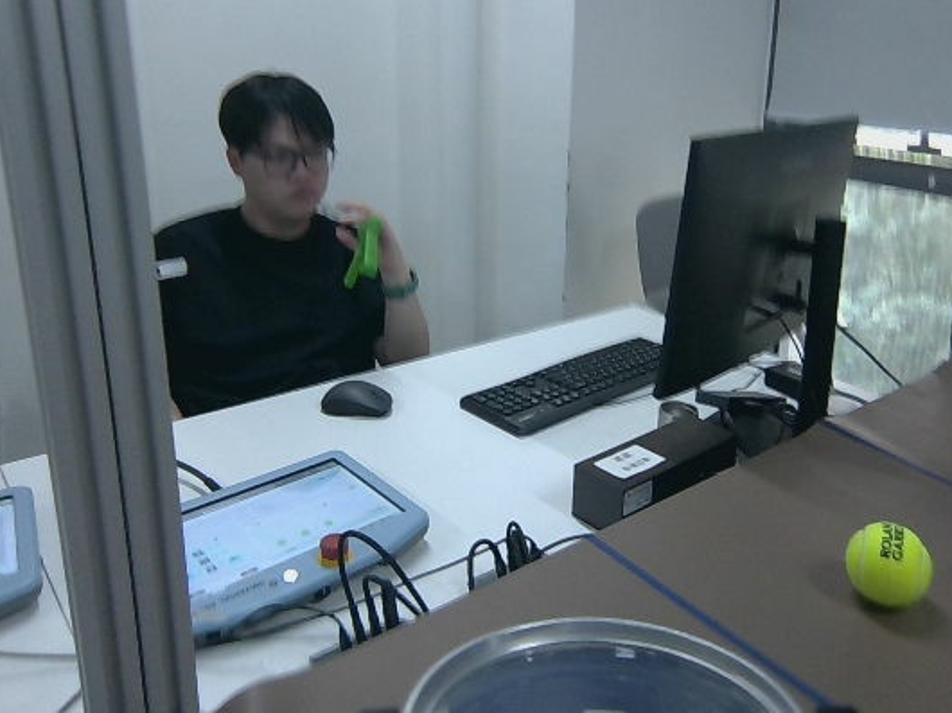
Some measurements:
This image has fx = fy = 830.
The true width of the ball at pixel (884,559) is 6.6 cm.
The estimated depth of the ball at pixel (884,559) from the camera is 69.1 cm.
